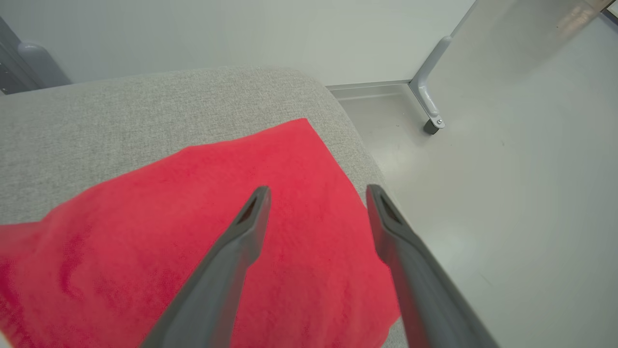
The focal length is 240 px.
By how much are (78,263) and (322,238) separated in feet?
0.461

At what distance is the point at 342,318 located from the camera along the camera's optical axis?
140mm

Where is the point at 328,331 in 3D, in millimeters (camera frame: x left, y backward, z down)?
(-11, -134, 90)

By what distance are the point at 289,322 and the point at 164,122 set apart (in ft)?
0.655

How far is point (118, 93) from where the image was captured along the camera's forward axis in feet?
0.747

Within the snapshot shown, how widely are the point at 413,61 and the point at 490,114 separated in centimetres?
36.7

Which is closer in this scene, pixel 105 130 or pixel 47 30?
pixel 105 130

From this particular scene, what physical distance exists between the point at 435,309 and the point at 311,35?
2.054ft

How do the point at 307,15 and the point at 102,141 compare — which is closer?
the point at 102,141

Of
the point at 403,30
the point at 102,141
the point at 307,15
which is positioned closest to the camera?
the point at 102,141

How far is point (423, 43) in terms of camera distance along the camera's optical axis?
71.8cm

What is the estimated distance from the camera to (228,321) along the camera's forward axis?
67 millimetres

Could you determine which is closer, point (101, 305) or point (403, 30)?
point (101, 305)

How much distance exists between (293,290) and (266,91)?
22.0cm

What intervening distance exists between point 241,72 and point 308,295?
258 millimetres

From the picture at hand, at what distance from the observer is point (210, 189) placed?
0.532ft

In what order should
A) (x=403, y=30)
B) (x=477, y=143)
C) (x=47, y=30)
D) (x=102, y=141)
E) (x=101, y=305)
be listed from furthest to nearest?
1. (x=477, y=143)
2. (x=403, y=30)
3. (x=47, y=30)
4. (x=102, y=141)
5. (x=101, y=305)

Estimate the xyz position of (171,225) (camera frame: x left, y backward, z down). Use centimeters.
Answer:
(8.5, -14.7, 3.3)

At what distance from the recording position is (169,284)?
133 mm

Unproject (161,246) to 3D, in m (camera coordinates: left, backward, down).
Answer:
(0.087, -0.140, 0.044)

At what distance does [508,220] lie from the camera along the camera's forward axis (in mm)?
642

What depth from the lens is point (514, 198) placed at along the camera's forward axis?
0.681 metres

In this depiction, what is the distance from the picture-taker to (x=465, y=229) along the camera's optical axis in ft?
1.998
